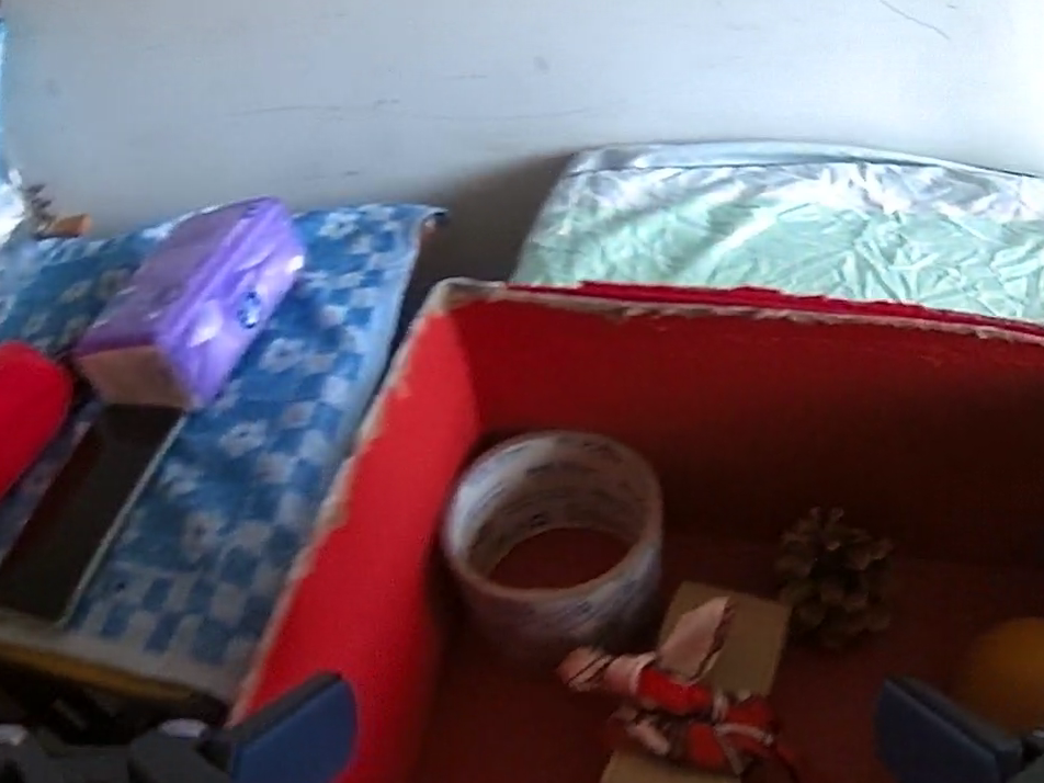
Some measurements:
Is less or more of the red cardboard box near (x=951, y=434) found on the photo's left half than on its right half?
less

Pushing it toward the image centre, which direction does the red cardboard box near (x=951, y=434) go: left or right?
left

